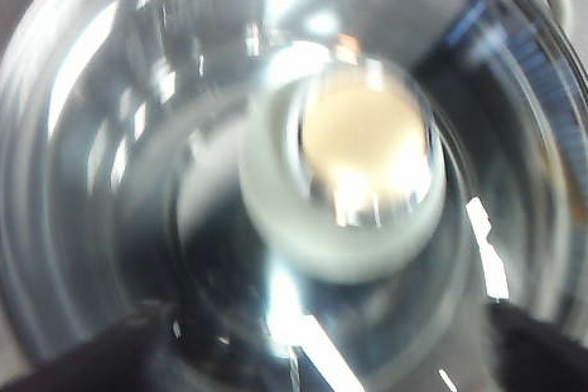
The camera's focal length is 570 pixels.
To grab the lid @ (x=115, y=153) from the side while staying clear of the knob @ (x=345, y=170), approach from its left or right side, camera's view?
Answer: Left
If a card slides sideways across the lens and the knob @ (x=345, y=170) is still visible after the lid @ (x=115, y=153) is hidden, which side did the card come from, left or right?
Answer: Left
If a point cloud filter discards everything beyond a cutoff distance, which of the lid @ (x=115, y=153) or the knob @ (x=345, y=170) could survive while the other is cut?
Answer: The knob
